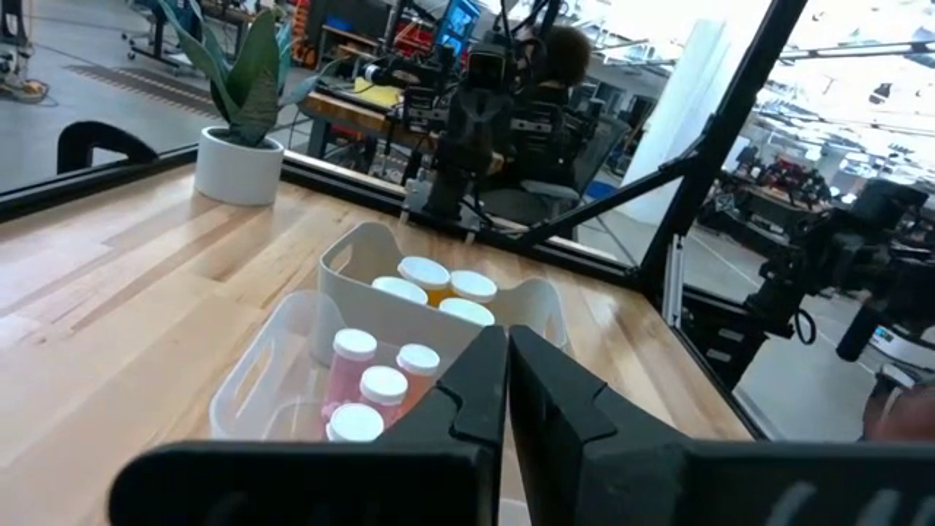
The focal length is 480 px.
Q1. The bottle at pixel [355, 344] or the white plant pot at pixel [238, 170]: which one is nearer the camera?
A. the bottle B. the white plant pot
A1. A

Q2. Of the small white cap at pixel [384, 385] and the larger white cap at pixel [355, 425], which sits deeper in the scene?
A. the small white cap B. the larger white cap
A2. A

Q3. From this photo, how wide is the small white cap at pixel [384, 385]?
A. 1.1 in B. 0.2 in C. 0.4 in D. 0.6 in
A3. A

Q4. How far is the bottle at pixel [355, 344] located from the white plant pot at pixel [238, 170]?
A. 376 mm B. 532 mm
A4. A

